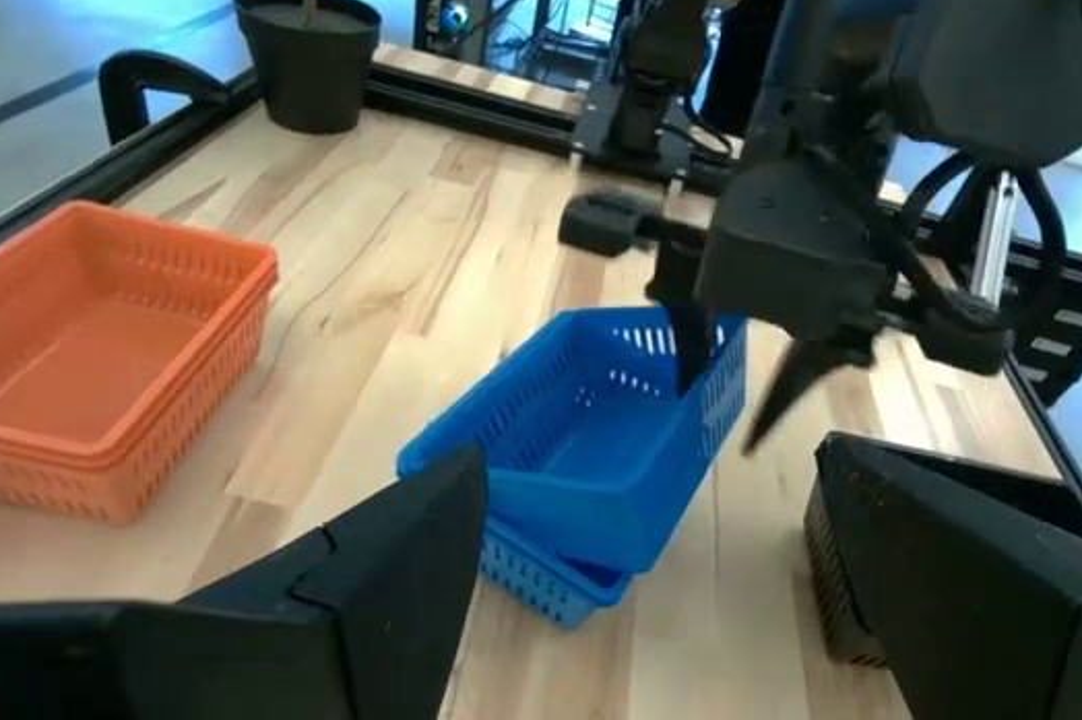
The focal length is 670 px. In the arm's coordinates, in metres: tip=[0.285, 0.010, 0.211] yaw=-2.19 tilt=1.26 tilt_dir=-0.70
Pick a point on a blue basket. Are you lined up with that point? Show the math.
Blue basket: pixel (568, 588)
Spot straight below the gripper: below the image
Offset right in the image ≈ 0.019 m
Offset up in the image ≈ 0.084 m
Image right, in the arm's axes = (cos(yaw), sin(yaw)) = (cos(-2.19), sin(-2.19)) = (-0.580, -0.814)
Image up, in the arm's axes = (-sin(yaw), cos(yaw)) = (0.814, -0.580)
Move = offset right · image right + offset up · image up = 0.019 · (-0.580, -0.814) + 0.084 · (0.814, -0.580) = (0.057, -0.064) m
New position = tip + move = (0.285, 0.010) + (0.057, -0.064) = (0.342, -0.054) m
Length of the move = √(0.057² + (-0.064)²) = 0.086 m
Lined up (within 0.02 m)? 0.086 ≥ 0.02, so no
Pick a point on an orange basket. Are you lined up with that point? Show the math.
Orange basket: pixel (96, 326)
Spot straight below the gripper: below the image
Offset right in the image ≈ -0.249 m
Offset up in the image ≈ 0.227 m
Image right, in the arm's axes = (cos(yaw), sin(yaw)) = (cos(-2.19), sin(-2.19)) = (-0.580, -0.814)
Image up, in the arm's axes = (-sin(yaw), cos(yaw)) = (0.814, -0.580)
Move = offset right · image right + offset up · image up = -0.249 · (-0.580, -0.814) + 0.227 · (0.814, -0.580) = (0.329, 0.071) m
New position = tip + move = (0.285, 0.010) + (0.329, 0.071) = (0.614, 0.081) m
Length of the move = √(0.329² + 0.071²) = 0.337 m
Lined up (within 0.02 m)? 0.337 ≥ 0.02, so no
